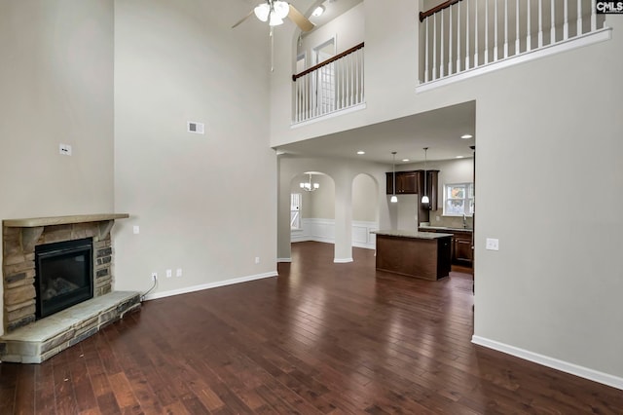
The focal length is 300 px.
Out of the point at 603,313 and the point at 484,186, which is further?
the point at 484,186

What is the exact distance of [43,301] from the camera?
139 inches

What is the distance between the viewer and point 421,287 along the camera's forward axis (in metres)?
5.62

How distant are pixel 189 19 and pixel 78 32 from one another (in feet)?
6.11

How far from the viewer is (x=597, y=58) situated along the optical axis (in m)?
2.61

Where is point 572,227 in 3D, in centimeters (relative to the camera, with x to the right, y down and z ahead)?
(238, 18, 278)

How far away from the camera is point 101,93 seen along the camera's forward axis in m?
4.33

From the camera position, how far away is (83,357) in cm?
310

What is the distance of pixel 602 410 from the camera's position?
89.1 inches

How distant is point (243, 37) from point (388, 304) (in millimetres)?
5565

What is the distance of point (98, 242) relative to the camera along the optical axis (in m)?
4.38

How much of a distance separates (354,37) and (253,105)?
284 centimetres

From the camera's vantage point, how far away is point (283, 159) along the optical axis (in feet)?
25.6

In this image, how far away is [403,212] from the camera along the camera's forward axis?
9398mm

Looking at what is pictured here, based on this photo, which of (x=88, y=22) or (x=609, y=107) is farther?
(x=88, y=22)

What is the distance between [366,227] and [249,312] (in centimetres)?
678

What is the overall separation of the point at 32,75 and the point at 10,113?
0.54 meters

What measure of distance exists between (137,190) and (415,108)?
428cm

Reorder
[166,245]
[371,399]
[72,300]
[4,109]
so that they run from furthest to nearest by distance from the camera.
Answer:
[166,245]
[72,300]
[4,109]
[371,399]

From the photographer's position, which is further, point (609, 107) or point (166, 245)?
point (166, 245)

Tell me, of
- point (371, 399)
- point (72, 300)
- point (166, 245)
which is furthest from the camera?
point (166, 245)

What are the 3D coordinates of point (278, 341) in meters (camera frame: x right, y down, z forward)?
(-0.37, 1.51, 3.43)

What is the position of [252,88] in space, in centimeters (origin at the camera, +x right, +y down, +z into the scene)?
(-118, -239, 611)
